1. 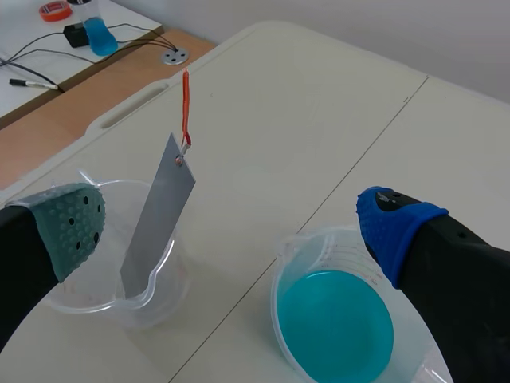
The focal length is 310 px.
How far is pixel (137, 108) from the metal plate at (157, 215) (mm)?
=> My estimate is 258 millimeters.
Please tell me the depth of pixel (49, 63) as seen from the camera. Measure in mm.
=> About 807 millimeters from the camera.
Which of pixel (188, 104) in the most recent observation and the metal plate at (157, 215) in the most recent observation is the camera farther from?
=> That's pixel (188, 104) in the most recent observation.
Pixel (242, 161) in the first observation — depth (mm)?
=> 340 millimeters, roughly.
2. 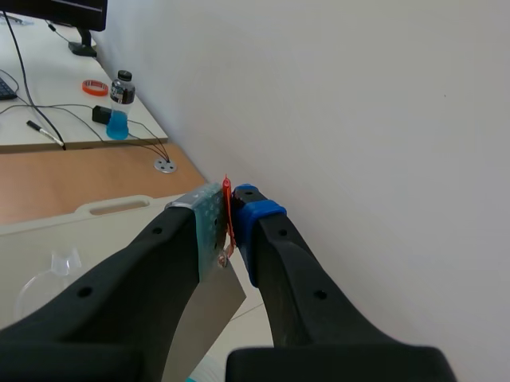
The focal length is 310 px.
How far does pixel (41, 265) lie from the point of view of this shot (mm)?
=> Looks like 421 millimeters.
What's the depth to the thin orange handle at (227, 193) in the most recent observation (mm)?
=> Its depth is about 125 millimeters.
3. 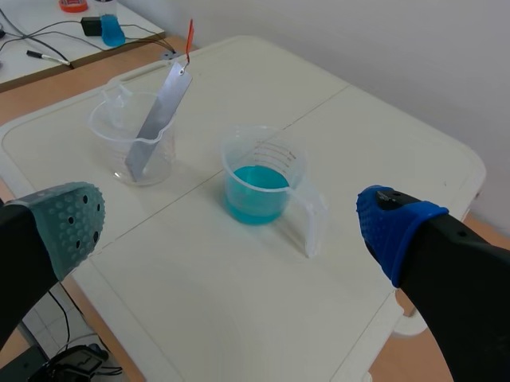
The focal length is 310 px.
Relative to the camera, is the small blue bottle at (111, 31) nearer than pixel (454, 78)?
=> no
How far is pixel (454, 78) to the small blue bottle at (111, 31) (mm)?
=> 957 millimeters
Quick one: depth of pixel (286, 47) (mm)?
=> It's 806 millimeters away.
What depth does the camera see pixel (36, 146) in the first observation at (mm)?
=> It's roughly 661 millimeters from the lens.
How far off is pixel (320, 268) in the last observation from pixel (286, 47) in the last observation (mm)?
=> Approximately 643 millimeters.
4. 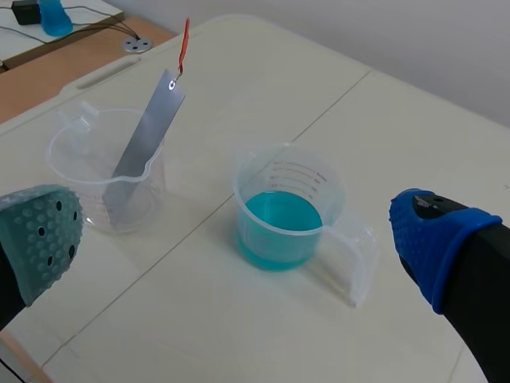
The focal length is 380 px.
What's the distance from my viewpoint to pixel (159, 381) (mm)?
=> Pixel (159, 381) sits about 288 millimeters away.
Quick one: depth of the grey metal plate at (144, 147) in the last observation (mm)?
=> Approximately 335 millimeters.
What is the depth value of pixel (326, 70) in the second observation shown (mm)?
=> Depth: 652 millimeters.
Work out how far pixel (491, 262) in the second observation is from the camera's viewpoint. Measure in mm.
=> Roughly 498 millimeters.
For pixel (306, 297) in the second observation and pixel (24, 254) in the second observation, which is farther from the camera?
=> The farther one is pixel (24, 254) in the second observation.
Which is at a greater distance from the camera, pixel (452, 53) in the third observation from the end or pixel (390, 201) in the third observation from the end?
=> pixel (390, 201) in the third observation from the end
